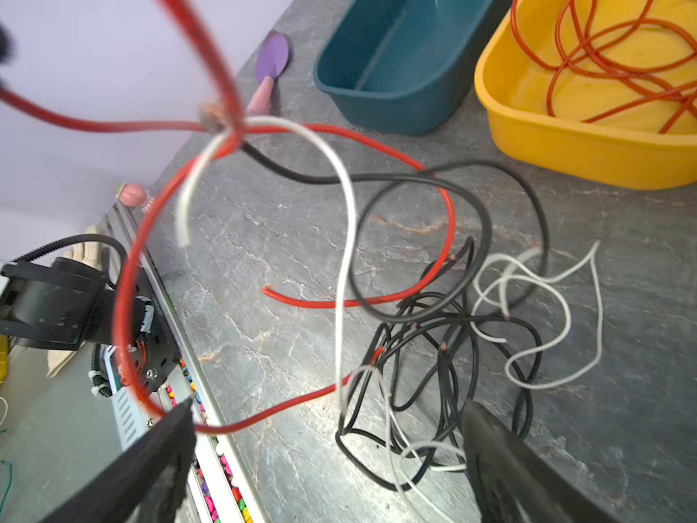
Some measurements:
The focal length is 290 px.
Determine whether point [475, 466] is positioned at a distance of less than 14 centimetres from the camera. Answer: Yes.
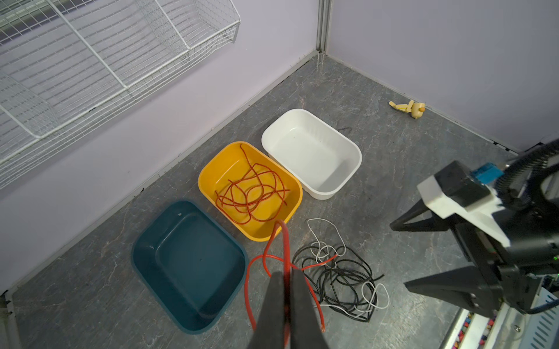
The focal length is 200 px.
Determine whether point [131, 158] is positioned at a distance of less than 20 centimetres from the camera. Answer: No.
